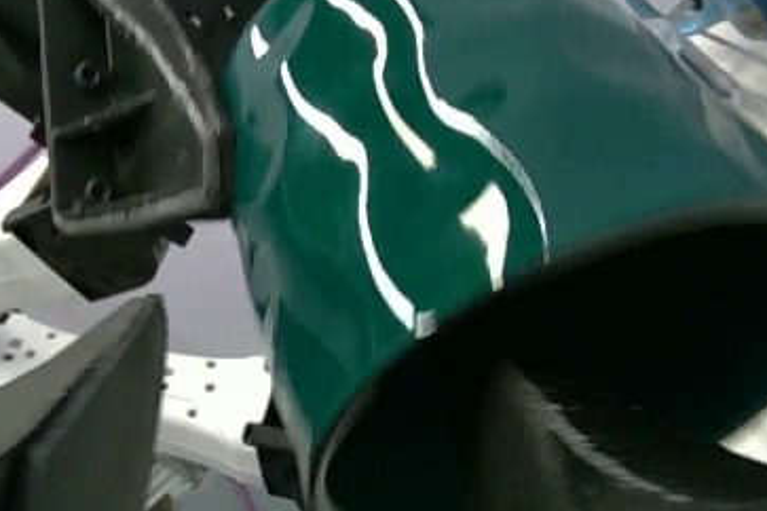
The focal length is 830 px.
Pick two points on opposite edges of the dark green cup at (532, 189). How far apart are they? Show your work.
Actual size ≈ 7.5 cm
Edge pixels: (258, 311), (723, 105)
Size in the image = sqrt((723 - 258)^2 + (311 - 105)^2) = 509 px
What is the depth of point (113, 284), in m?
0.373
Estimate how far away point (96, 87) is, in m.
0.204
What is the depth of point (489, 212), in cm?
10.4
